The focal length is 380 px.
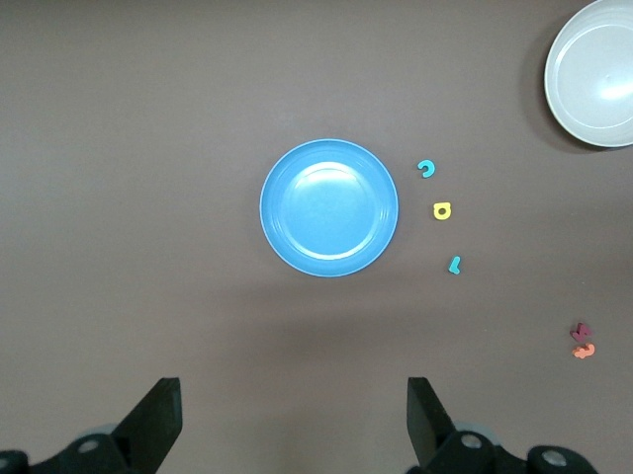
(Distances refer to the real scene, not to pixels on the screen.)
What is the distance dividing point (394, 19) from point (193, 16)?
28.4 cm

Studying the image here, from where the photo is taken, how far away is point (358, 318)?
23.19 inches

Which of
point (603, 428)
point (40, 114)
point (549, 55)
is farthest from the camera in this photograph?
point (603, 428)

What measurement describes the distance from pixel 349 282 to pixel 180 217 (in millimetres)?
274

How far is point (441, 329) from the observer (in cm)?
58.8

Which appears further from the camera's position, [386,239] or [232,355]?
[232,355]

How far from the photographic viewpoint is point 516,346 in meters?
0.59

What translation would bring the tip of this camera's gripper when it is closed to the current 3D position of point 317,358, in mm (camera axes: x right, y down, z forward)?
(8, 122, 434)

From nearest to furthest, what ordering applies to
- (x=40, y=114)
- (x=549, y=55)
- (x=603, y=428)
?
1. (x=549, y=55)
2. (x=40, y=114)
3. (x=603, y=428)

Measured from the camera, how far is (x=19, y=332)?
1.984 ft

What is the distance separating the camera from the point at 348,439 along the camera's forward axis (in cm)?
61.3

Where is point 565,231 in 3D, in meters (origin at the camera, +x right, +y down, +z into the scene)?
(0.366, -0.015, 0.566)

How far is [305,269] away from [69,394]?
1.441 feet

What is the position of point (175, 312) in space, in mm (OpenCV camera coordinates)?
(-224, 111, 595)

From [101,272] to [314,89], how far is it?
0.43 m

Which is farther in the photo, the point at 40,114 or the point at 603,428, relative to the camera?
the point at 603,428

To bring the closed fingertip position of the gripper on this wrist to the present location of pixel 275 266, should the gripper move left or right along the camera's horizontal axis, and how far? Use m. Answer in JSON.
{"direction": "left", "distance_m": 0.057}

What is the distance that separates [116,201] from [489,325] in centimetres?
59.8

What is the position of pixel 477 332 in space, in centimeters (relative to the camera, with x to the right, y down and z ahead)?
(24.3, 14.0, 58.8)

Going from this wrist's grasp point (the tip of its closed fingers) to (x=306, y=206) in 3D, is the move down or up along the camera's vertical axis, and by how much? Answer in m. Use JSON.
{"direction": "up", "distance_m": 0.113}

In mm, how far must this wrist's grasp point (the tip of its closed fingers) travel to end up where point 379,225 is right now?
416

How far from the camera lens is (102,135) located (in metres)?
0.56

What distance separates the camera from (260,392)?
0.61 m

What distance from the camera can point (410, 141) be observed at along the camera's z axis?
1.824 feet

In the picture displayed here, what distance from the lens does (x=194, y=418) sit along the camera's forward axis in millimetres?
615

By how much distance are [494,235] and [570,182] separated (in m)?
0.13

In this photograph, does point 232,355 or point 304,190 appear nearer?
point 304,190
